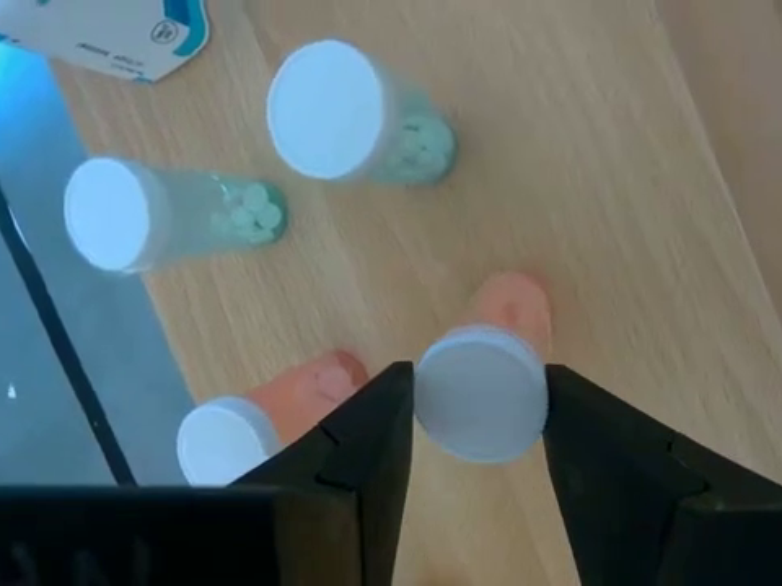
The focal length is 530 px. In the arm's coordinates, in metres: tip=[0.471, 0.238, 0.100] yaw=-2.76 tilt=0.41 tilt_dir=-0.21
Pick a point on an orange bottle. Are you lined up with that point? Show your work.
Orange bottle: pixel (481, 383)
Spot straight below the gripper: (481, 390)
Gap right in the image ~ 0.002 m
Gap up in the image ~ 0.003 m
Image right, in the arm's axes = (cos(yaw), sin(yaw)) = (cos(-2.76), sin(-2.76)) = (-0.928, -0.372)
Image up, in the arm's axes = (-sin(yaw), cos(yaw)) = (0.372, -0.928)
Move = gap right * image right + gap up * image up = 0.002 * (-0.928, -0.372) + 0.003 * (0.372, -0.928) = (-0.001, -0.004) m
Target = tip + move = (0.471, 0.238) + (-0.001, -0.004) = (0.470, 0.234) m
Distance to move = sqrt((-0.001)**2 + (-0.004)**2) = 0.004 m
Lined up (within 0.02 m)? 0.004 < 0.02, so yes
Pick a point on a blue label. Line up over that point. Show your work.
Blue label: pixel (105, 30)
Spot straight below the gripper: (481, 390)
Gap right in the image ~ -0.112 m
Gap up in the image ~ 0.090 m
Image right, in the arm's axes = (cos(yaw), sin(yaw)) = (cos(-2.76), sin(-2.76)) = (-0.928, -0.372)
Image up, in the arm's axes = (-sin(yaw), cos(yaw)) = (0.372, -0.928)
Move = gap right * image right + gap up * image up = -0.112 * (-0.928, -0.372) + 0.090 * (0.372, -0.928) = (0.137, -0.042) m
Target = tip + move = (0.471, 0.238) + (0.137, -0.042) = (0.608, 0.196) m
Distance to move = sqrt(0.137**2 + (-0.042)**2) = 0.143 m
Lined up before the move (within 0.02 m)? 0.143 >= 0.02, so no
